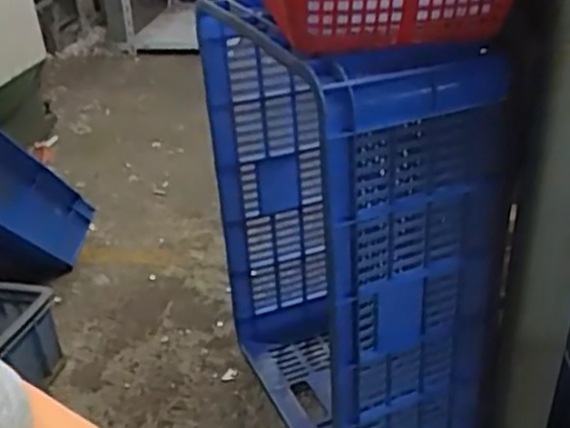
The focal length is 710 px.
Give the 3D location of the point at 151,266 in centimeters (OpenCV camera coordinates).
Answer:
(-29.3, 11.7, 158.5)

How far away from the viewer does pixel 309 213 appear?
3.982 feet

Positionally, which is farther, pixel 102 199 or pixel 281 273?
pixel 102 199

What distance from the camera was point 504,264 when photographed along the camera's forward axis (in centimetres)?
86.4

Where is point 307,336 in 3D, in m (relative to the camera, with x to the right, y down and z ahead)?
(0.040, 0.222, 1.285)

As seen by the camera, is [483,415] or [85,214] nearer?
[483,415]

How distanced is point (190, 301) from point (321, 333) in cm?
31.9

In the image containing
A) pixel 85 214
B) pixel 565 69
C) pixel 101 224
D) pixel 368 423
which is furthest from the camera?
pixel 101 224

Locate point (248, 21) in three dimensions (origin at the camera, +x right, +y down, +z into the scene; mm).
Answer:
(-43, -227, 867)

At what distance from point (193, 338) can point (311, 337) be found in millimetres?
236

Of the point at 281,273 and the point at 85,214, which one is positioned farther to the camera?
the point at 85,214

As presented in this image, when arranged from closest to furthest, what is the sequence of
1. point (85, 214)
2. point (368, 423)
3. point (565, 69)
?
point (565, 69)
point (368, 423)
point (85, 214)

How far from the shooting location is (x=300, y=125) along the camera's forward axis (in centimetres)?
115.1

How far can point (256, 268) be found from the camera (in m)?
1.25

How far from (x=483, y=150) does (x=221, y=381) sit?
2.193ft

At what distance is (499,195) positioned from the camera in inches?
31.36

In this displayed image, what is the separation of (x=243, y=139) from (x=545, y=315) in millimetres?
553

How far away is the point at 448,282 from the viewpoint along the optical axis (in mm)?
859

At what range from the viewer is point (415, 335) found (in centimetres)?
88.0

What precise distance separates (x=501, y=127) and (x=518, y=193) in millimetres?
80

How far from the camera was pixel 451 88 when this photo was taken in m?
0.74

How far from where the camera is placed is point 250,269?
1225 millimetres
